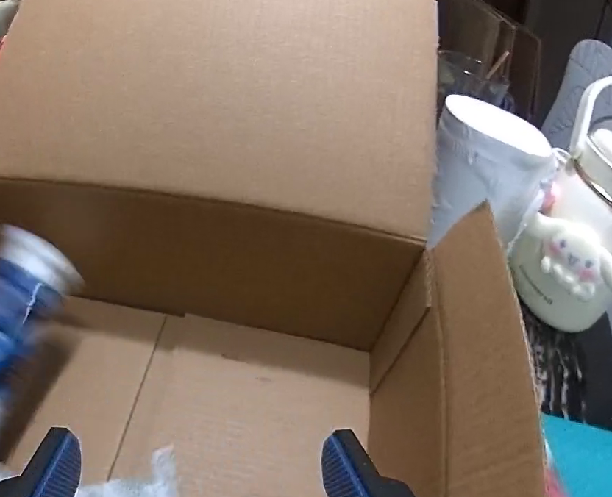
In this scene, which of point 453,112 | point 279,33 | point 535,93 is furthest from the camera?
point 535,93

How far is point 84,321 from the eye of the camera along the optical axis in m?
0.229

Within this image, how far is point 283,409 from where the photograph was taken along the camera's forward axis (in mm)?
217

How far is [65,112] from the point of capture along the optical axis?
18.9 centimetres

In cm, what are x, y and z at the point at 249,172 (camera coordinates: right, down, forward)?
(-2.3, -3.3, 19.2)

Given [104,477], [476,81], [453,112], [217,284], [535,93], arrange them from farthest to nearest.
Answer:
[535,93] > [476,81] > [453,112] > [217,284] > [104,477]

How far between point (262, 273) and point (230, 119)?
2.92 inches

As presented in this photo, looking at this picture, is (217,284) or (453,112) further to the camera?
(453,112)

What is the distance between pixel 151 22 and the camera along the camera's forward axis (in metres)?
0.198

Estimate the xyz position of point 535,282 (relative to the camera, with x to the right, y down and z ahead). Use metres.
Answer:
(0.175, 0.019, 0.309)

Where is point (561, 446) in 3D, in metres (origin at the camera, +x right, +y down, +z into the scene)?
(0.163, 0.108, 0.225)

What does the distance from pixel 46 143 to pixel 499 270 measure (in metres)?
0.200

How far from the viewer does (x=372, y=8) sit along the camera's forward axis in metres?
0.205

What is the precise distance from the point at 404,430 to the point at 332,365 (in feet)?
0.245

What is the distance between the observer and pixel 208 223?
0.198m

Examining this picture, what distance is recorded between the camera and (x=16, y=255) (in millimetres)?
172

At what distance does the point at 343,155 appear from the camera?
0.196 m

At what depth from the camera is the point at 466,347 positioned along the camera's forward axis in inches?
5.73

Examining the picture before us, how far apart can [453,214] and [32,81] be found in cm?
25.7

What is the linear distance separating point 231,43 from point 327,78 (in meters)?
0.048

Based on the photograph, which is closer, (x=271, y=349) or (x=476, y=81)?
(x=271, y=349)

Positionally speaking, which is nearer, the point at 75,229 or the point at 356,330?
the point at 75,229

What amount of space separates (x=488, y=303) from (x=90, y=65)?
0.202 m
